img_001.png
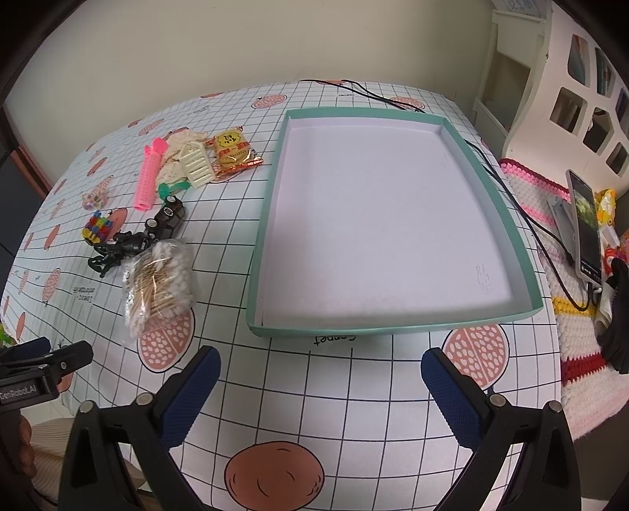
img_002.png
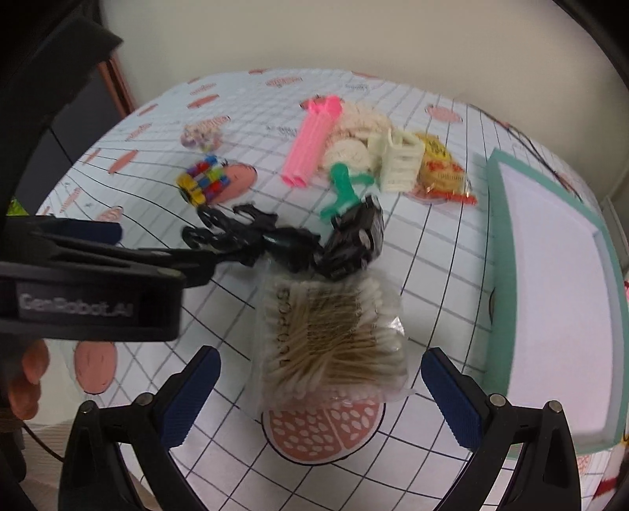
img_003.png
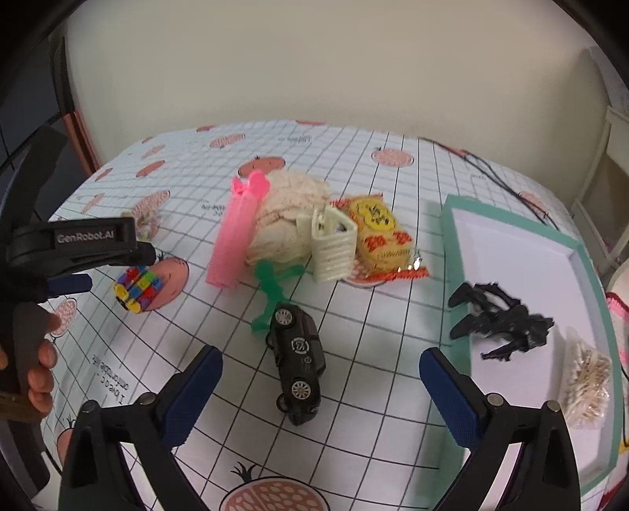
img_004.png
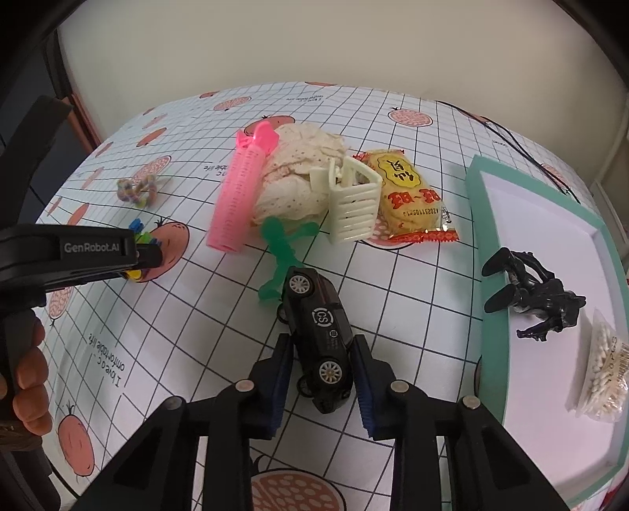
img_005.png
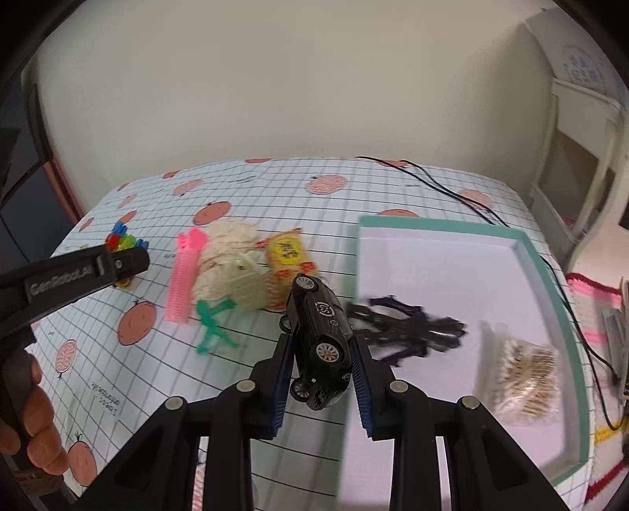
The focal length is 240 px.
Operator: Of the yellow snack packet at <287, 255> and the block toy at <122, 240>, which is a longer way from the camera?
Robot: The yellow snack packet.
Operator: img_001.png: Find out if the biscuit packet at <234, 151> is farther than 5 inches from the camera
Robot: Yes.
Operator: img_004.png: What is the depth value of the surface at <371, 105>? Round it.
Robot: Approximately 12 inches.
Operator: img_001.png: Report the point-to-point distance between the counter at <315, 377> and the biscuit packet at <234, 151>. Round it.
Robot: Approximately 10 inches.
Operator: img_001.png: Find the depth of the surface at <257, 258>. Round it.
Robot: Approximately 7 inches.
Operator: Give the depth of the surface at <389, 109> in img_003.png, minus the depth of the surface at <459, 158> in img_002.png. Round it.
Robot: 7 inches.
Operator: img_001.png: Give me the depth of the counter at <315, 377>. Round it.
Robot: Approximately 6 inches.
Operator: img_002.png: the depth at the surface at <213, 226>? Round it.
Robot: Approximately 7 inches.
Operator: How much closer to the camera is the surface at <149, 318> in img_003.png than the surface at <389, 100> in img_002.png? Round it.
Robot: 5 inches.
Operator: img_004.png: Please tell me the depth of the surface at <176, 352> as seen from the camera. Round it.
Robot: Approximately 5 inches.
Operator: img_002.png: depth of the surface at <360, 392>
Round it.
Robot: Approximately 5 inches.
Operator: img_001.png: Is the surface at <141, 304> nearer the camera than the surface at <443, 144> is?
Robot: Yes.
